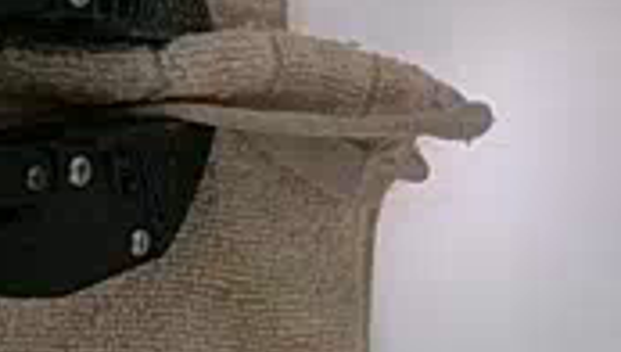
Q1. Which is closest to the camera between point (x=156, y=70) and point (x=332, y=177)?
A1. Point (x=156, y=70)

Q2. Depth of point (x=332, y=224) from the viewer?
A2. 10.9 in

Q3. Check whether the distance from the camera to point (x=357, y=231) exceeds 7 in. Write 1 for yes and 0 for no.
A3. 1

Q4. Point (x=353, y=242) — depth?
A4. 11.0 in

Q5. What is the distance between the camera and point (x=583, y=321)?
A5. 14.1 in

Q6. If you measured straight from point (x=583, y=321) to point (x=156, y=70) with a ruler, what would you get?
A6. 9.7 in

